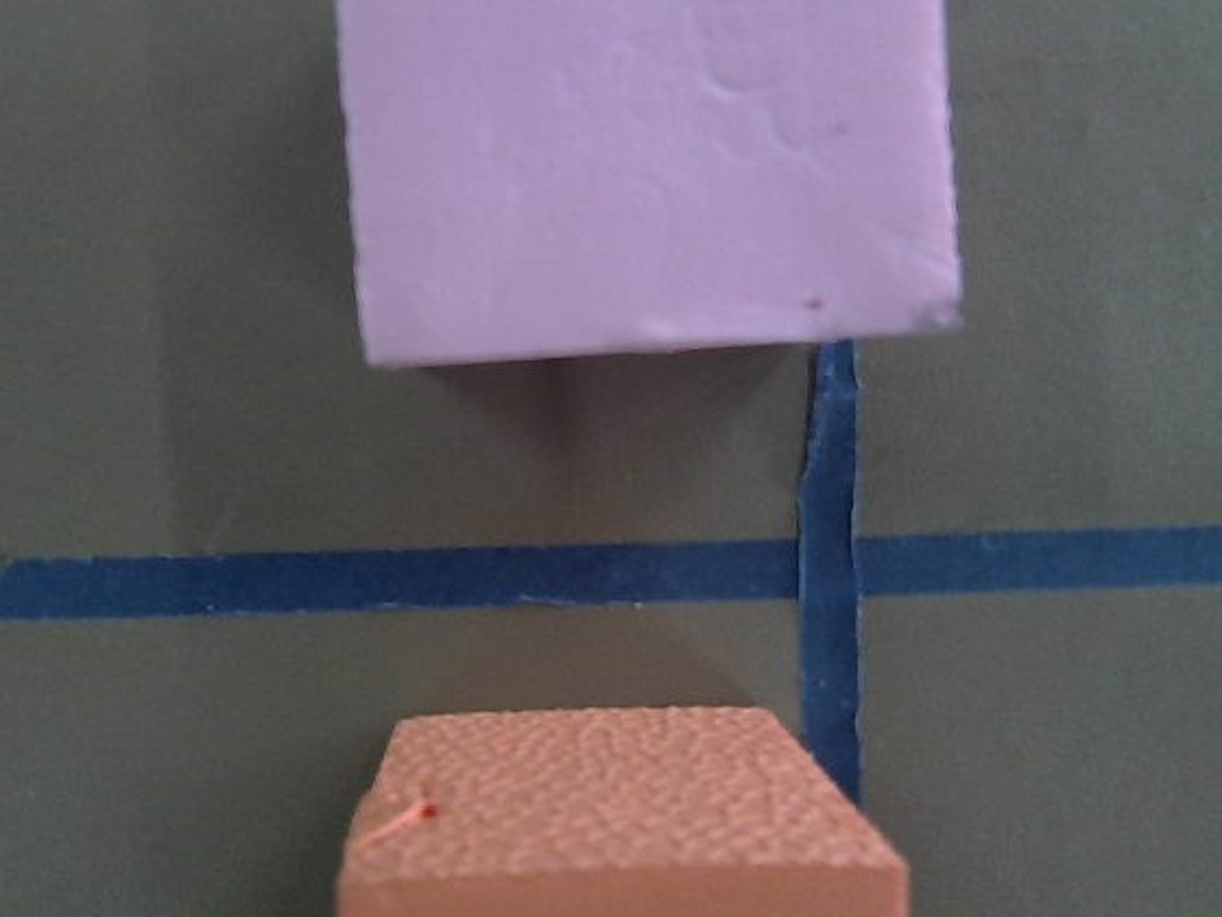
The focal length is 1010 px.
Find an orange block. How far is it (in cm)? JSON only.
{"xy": [620, 824], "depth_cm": 12.0}
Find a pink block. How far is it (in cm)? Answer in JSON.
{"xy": [647, 99], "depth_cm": 10.2}
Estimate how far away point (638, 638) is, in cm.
16.3
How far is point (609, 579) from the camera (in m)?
0.163
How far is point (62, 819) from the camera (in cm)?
16.2
